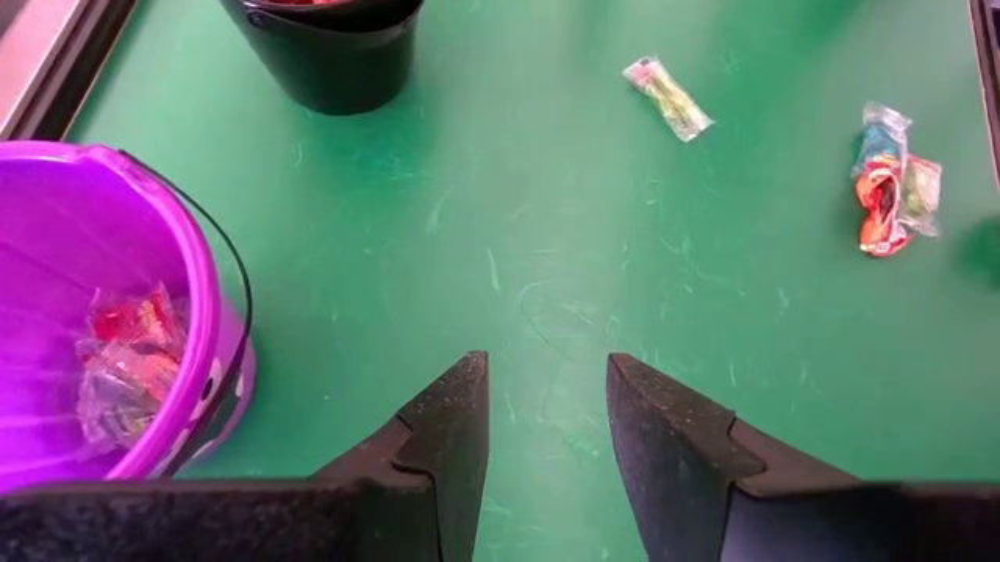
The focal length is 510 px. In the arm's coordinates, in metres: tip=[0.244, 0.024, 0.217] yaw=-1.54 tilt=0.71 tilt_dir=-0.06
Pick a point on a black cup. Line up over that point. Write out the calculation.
Black cup: pixel (335, 47)
Where the gripper would land: (493, 438)
Offset right in the image ~ -0.102 m
Offset up in the image ~ 0.216 m
Image right, in the arm's axes = (cos(yaw), sin(yaw)) = (cos(-1.54), sin(-1.54)) = (0.031, -1.000)
Image up, in the arm's axes = (-sin(yaw), cos(yaw)) = (1.000, 0.031)
Move = offset right * image right + offset up * image up = -0.102 * (0.031, -1.000) + 0.216 * (1.000, 0.031) = (0.213, 0.109) m
New position = tip + move = (0.244, 0.024) + (0.213, 0.109) = (0.457, 0.133) m
Distance to move = sqrt(0.213**2 + 0.109**2) = 0.239 m
Lined up before the move (within 0.02 m)? 0.239 >= 0.02, so no
